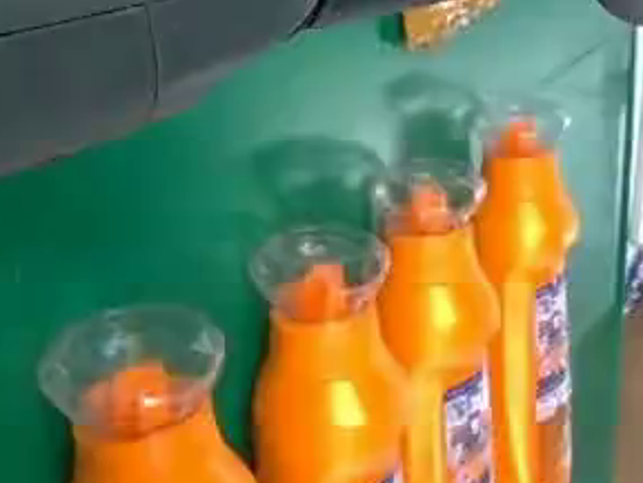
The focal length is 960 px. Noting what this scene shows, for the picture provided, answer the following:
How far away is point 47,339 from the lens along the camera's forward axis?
1.164 ft

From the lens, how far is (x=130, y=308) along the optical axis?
0.37 m

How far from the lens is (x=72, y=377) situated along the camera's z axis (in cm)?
34.1

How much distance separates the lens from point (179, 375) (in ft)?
1.14

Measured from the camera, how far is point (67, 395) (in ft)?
1.10
